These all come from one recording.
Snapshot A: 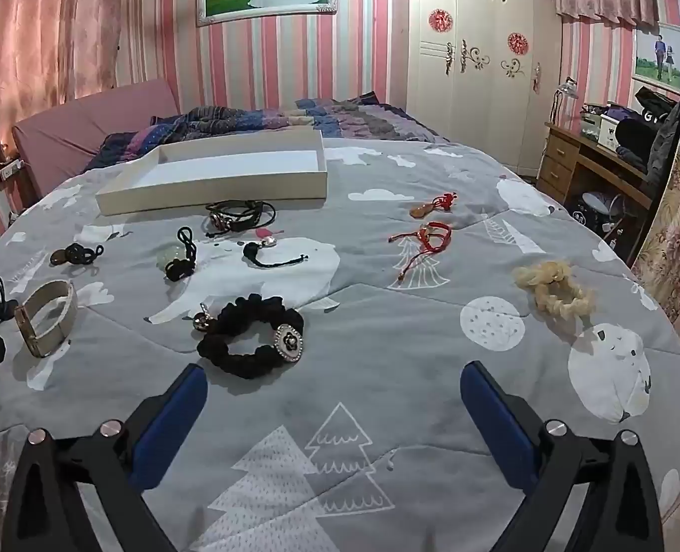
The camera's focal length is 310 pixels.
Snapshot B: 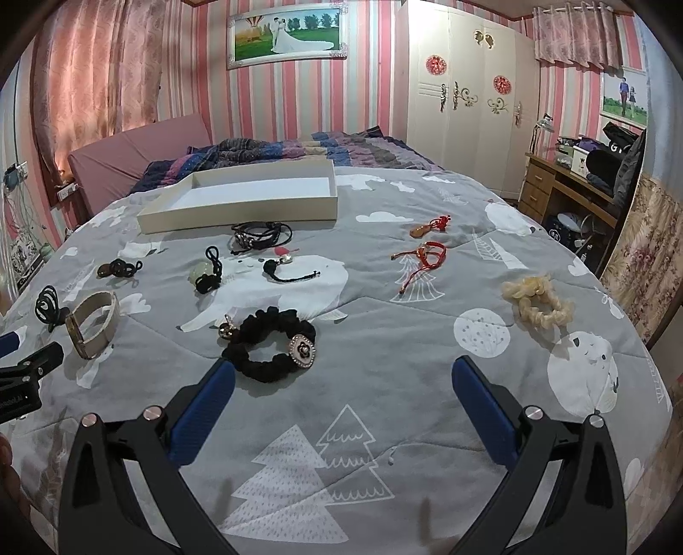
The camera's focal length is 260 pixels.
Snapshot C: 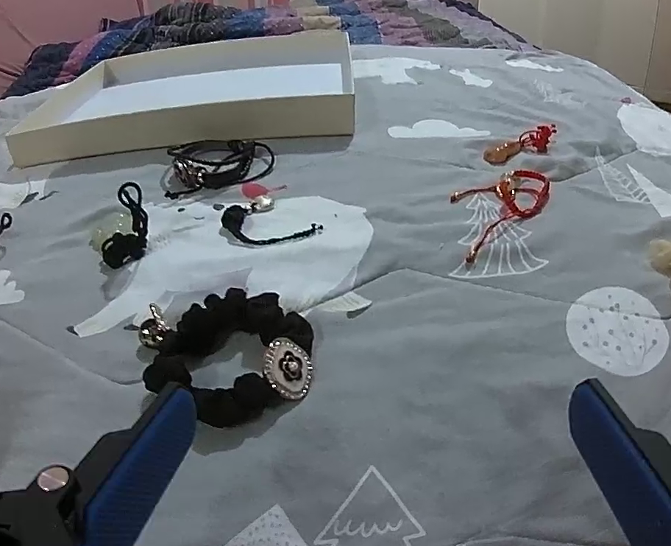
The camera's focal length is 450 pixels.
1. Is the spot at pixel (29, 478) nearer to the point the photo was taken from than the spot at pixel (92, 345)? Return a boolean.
true
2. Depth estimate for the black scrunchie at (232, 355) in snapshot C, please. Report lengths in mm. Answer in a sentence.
The black scrunchie at (232, 355) in snapshot C lies at roughly 185 mm from the camera.
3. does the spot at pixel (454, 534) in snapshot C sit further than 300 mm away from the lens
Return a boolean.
false
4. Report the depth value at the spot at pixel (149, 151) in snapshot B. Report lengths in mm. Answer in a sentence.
From the look of it, the spot at pixel (149, 151) in snapshot B is 1531 mm from the camera.
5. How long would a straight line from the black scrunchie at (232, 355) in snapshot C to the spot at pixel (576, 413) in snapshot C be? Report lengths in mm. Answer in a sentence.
The straight-line distance between the black scrunchie at (232, 355) in snapshot C and the spot at pixel (576, 413) in snapshot C is 135 mm.
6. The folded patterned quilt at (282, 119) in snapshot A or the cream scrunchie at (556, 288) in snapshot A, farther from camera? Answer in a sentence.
Of the folded patterned quilt at (282, 119) in snapshot A and the cream scrunchie at (556, 288) in snapshot A, the camera is farther from the folded patterned quilt.
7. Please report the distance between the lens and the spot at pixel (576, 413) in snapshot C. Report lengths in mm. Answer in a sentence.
From where the picture was taken, the spot at pixel (576, 413) in snapshot C is about 96 mm away.
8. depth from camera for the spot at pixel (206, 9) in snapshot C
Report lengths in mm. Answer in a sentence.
Seen from the camera, the spot at pixel (206, 9) in snapshot C lies at a depth of 1705 mm.
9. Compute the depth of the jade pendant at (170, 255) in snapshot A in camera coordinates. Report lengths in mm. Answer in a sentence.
The camera is separated from the jade pendant at (170, 255) in snapshot A by 263 mm.
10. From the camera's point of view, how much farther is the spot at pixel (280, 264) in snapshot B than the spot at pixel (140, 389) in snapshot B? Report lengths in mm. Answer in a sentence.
The additional distance from the camera to the spot at pixel (280, 264) in snapshot B, beyond the spot at pixel (140, 389) in snapshot B, is 131 mm.
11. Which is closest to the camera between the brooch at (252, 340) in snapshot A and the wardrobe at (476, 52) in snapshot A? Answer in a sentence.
Looking at the brooch at (252, 340) in snapshot A and the wardrobe at (476, 52) in snapshot A, what sits nearer the lens is the brooch.
